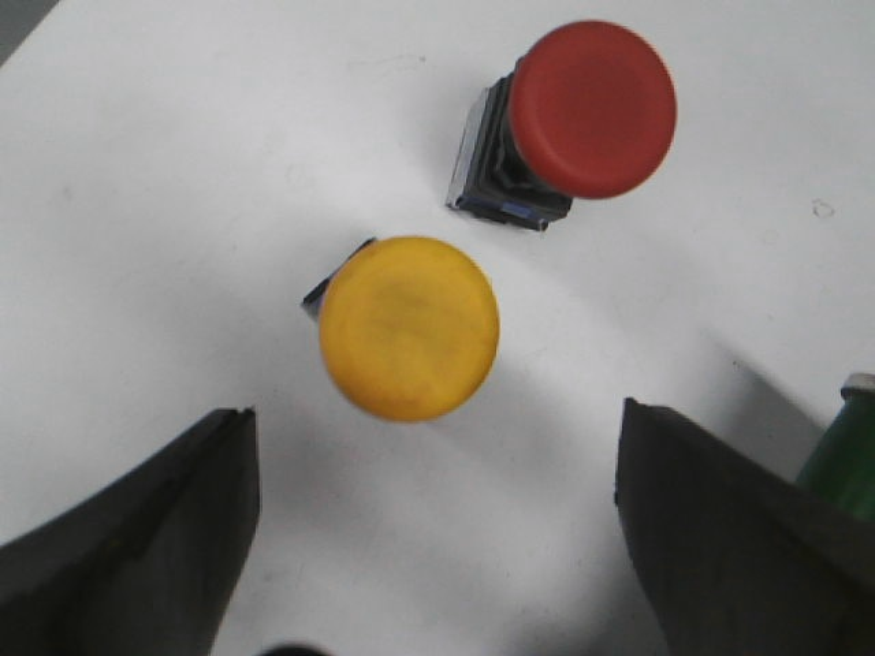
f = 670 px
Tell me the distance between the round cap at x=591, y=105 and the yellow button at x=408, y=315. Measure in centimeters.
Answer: Looks like 6.1 cm.
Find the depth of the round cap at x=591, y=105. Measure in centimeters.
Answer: Approximately 14.7 cm.
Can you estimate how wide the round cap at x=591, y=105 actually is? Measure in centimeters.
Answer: The round cap at x=591, y=105: about 3.8 cm.
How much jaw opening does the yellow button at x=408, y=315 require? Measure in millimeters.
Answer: I'd put it at 38 mm.
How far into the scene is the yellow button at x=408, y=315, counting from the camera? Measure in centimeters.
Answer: The camera is 13.9 cm from the yellow button at x=408, y=315.
